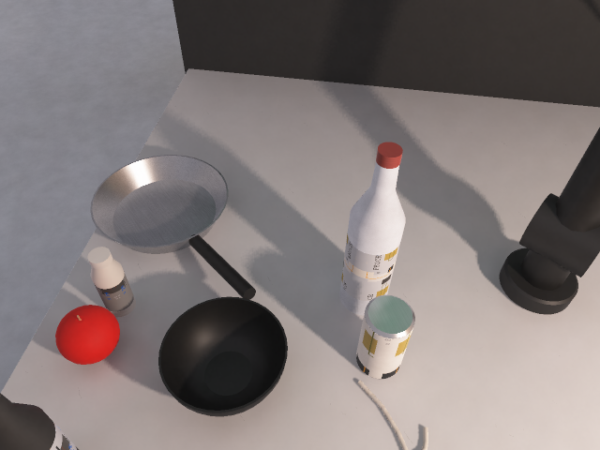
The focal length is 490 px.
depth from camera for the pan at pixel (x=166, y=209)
Its depth is about 0.920 m.
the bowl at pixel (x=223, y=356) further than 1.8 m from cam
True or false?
False.
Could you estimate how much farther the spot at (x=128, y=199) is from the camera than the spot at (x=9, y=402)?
Something like 0.462 m.
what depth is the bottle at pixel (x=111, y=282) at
The depth is 0.704 m.
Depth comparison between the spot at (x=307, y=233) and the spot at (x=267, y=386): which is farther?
The spot at (x=307, y=233).
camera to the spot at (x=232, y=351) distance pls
Depth: 0.722 m.
